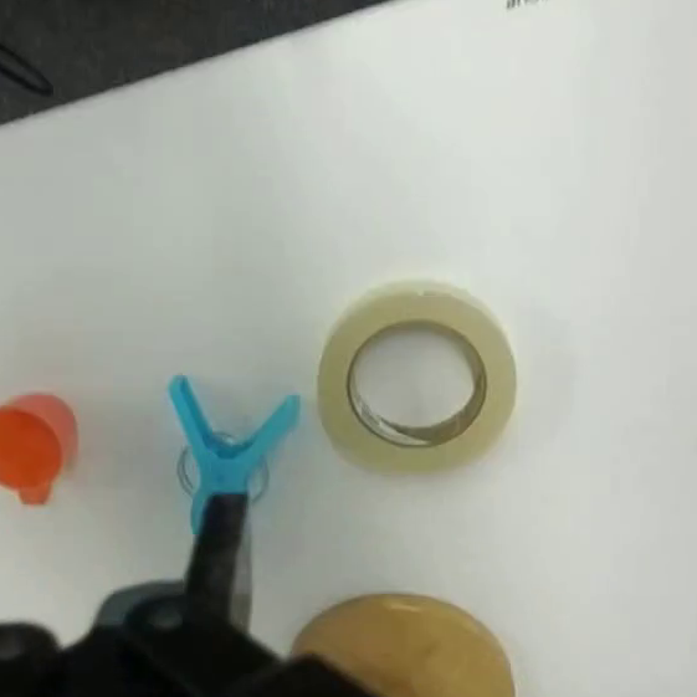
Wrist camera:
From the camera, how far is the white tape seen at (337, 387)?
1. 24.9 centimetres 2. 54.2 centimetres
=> 2
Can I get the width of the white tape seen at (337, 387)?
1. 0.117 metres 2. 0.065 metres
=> 1
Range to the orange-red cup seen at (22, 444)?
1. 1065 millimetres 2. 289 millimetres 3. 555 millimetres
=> 3
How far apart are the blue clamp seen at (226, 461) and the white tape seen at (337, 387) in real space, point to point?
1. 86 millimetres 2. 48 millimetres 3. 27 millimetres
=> 1
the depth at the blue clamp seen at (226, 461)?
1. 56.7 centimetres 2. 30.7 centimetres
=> 1
